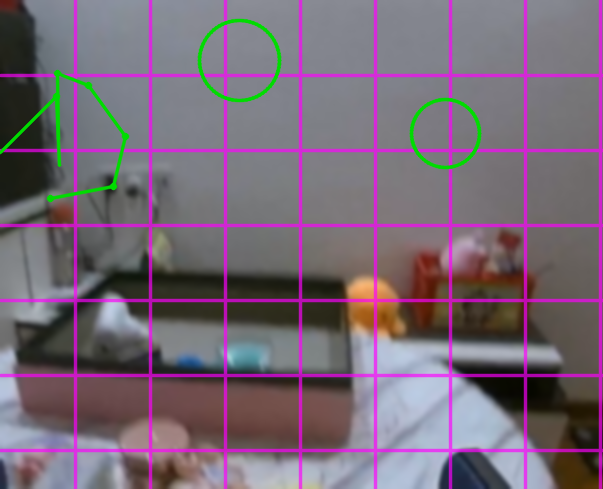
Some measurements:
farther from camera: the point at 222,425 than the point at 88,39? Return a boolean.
false
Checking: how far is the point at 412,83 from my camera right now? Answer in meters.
approximately 1.44 m
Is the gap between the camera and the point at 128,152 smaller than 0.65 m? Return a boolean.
false
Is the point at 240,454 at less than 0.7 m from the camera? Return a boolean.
true
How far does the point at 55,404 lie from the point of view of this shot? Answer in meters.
approximately 0.38 m
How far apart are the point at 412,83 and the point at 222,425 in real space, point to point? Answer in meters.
approximately 1.28 m
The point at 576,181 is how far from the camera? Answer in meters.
approximately 1.47 m
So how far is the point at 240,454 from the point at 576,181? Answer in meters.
approximately 1.49 m
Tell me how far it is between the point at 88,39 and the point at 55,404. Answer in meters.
approximately 1.40 m
